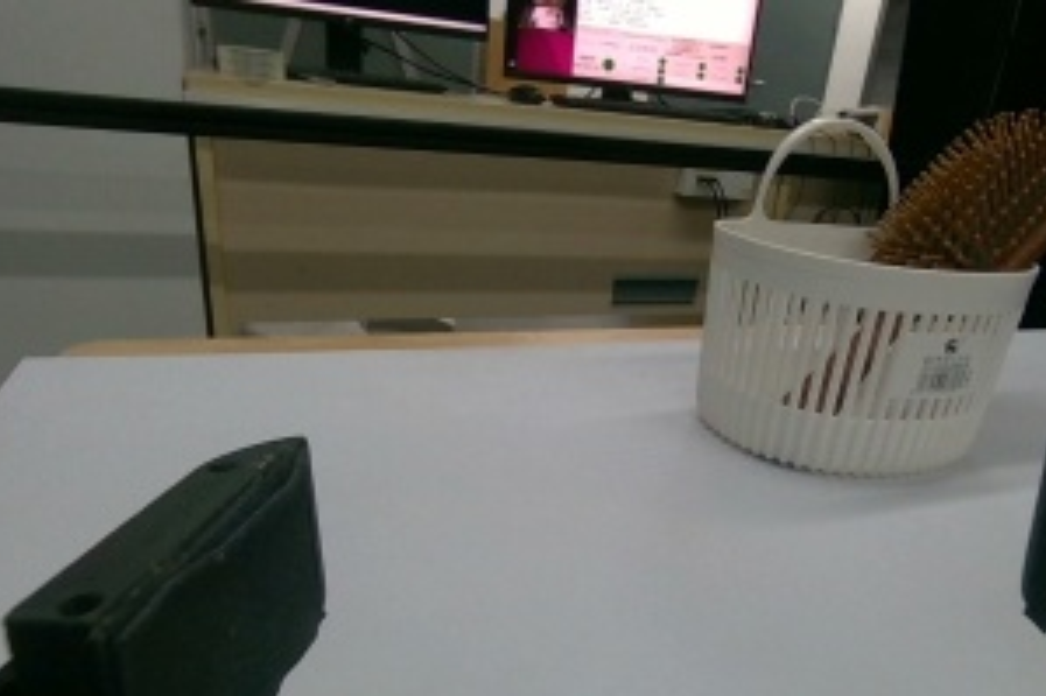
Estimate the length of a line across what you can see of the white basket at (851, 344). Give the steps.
Actual size ≈ 14.3 cm
Edge pixels: (713, 252), (1001, 362)
Size in the image = √((1001 - 713)² + (362 - 252)²) = 308 px
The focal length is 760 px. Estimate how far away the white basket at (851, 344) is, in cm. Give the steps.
Depth = focal length × actual size / size in the image = 760 × 14.3 / 308 = 35.3 cm
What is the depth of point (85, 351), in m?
0.460
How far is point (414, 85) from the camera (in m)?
1.575
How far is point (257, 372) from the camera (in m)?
0.403
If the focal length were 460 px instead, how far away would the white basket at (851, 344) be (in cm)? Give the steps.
Depth = focal length × actual size / size in the image = 460 × 14.3 / 308 = 21.4 cm
